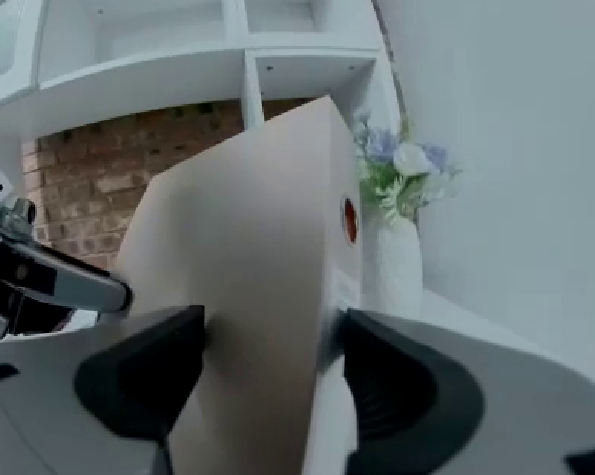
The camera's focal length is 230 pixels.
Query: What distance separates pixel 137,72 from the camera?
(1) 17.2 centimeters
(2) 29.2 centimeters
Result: 2
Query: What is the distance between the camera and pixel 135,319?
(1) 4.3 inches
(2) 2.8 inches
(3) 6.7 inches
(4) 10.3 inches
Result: 2
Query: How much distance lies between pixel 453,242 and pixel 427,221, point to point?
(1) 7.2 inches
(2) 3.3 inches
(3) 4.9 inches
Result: 3
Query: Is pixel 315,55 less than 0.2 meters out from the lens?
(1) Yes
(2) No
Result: 2
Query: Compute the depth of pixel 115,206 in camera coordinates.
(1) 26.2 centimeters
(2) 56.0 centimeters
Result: 2
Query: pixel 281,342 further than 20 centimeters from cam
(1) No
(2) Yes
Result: 1
